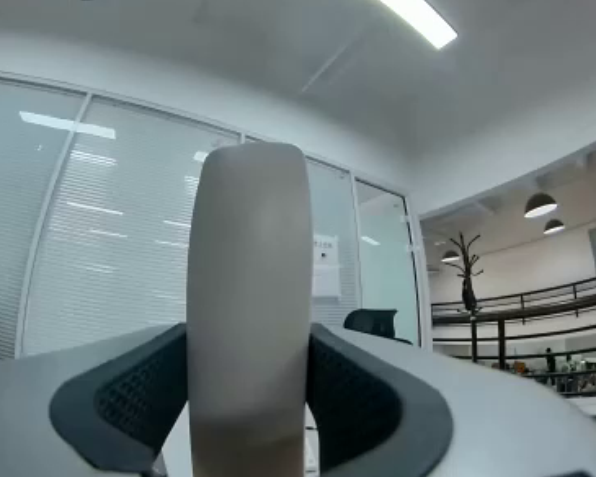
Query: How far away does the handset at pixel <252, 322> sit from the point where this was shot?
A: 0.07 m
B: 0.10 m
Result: B: 0.10 m
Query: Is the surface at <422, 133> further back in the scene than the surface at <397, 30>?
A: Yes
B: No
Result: A: Yes
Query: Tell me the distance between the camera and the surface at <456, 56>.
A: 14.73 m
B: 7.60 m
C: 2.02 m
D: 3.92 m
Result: C: 2.02 m
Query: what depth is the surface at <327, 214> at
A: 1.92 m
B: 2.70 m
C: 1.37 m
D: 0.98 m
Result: A: 1.92 m
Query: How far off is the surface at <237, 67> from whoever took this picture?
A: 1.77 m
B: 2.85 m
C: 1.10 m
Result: A: 1.77 m
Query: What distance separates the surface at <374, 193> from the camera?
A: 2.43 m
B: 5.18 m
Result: A: 2.43 m
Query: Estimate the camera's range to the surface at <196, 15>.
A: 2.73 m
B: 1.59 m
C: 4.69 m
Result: B: 1.59 m
